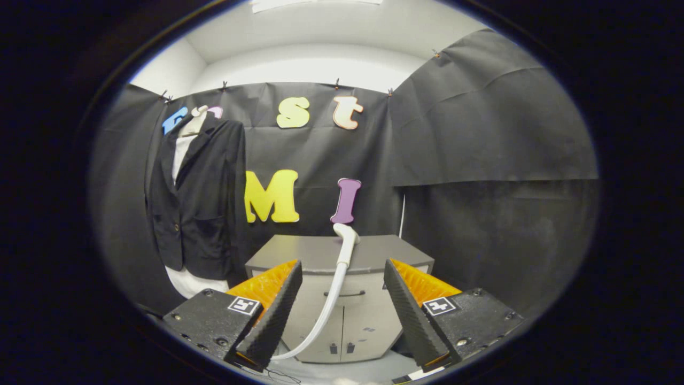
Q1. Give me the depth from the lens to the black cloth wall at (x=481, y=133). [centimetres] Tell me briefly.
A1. It's about 34.4cm away.

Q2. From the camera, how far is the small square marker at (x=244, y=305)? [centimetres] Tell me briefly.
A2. 5.9cm, roughly.

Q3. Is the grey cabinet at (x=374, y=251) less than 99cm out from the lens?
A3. Yes

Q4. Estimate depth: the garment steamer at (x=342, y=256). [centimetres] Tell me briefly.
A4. About 41.8cm.

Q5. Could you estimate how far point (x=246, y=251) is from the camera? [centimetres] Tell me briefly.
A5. Roughly 46.6cm from the viewpoint.

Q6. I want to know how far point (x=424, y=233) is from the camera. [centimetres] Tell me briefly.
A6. It's 74.5cm away.

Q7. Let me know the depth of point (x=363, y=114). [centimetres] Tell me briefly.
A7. It's roughly 95.9cm from the lens.

